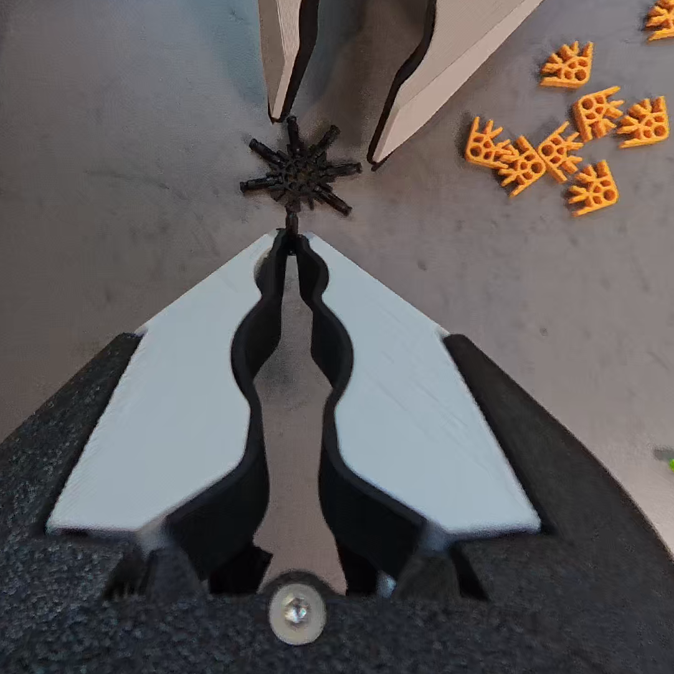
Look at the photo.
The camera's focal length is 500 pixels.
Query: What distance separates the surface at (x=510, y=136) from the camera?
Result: 17.0 centimetres
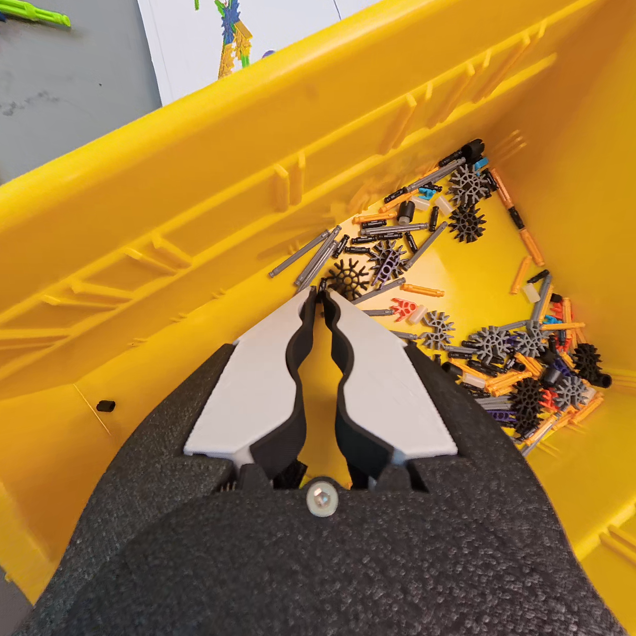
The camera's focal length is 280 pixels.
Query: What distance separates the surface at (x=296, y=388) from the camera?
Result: 7.9 centimetres
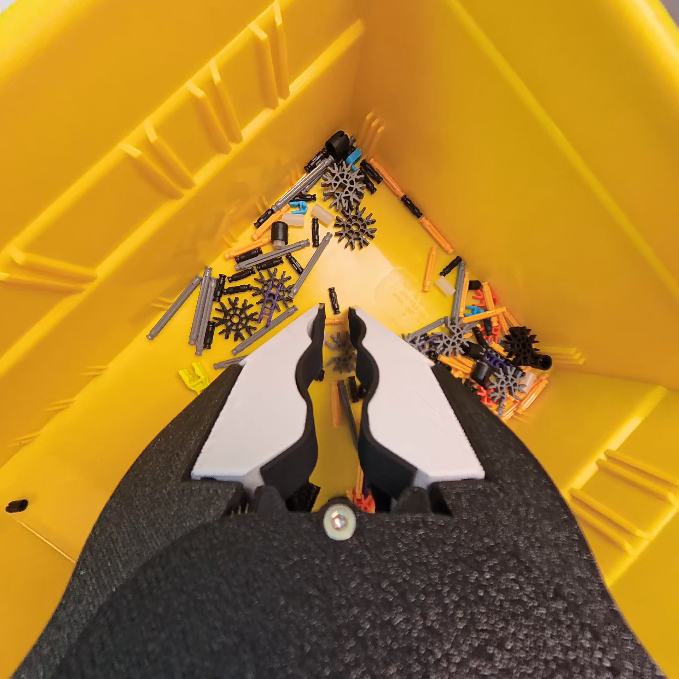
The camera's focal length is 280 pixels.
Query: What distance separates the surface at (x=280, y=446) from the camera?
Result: 6.9 centimetres
